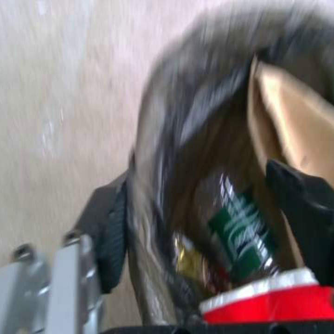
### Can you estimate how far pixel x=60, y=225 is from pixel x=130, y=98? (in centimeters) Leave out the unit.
21.1

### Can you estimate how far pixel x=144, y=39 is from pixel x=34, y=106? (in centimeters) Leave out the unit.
24.2

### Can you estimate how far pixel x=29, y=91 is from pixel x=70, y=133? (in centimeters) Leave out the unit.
10.4

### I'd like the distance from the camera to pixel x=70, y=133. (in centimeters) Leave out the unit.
40.9

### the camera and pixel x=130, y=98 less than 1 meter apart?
Yep

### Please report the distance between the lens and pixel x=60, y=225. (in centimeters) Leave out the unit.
35.3

